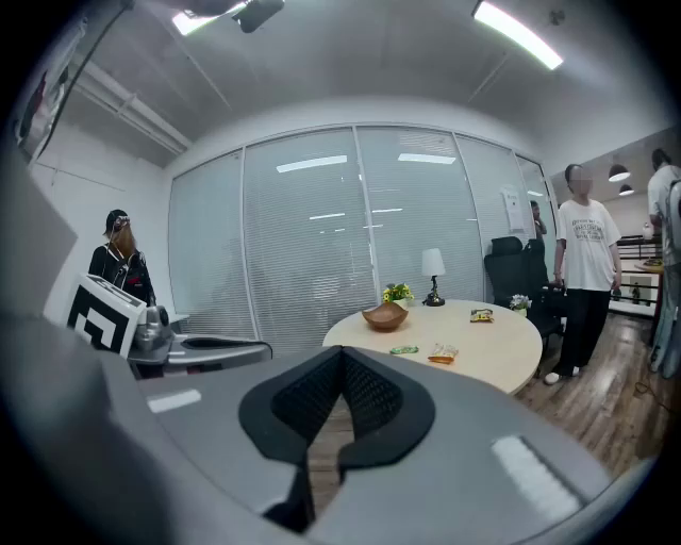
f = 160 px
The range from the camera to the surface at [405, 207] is 124.9 cm.
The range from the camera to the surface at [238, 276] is 127.2 cm.
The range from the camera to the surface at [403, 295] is 99.3 cm.
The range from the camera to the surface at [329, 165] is 125.8 cm.
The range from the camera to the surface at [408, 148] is 123.8 cm.
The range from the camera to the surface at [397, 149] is 123.9 cm.
